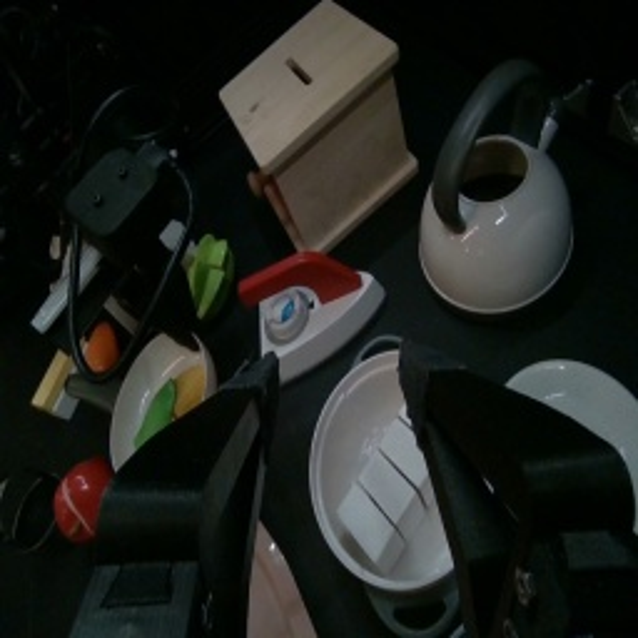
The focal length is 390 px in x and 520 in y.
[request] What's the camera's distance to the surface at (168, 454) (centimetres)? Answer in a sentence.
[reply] The surface at (168, 454) is at a depth of 8.6 centimetres.
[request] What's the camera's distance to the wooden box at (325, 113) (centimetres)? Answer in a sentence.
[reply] The wooden box at (325, 113) is at a depth of 39.1 centimetres.
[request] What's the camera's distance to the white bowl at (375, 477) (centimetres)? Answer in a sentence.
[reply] The white bowl at (375, 477) is at a depth of 28.1 centimetres.
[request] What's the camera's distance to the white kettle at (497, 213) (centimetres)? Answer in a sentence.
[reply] The white kettle at (497, 213) is at a depth of 32.3 centimetres.
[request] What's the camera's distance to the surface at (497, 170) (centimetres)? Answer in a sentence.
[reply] The surface at (497, 170) is at a depth of 39.7 centimetres.
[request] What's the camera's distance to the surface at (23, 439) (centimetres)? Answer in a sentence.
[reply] The surface at (23, 439) is at a depth of 51.5 centimetres.
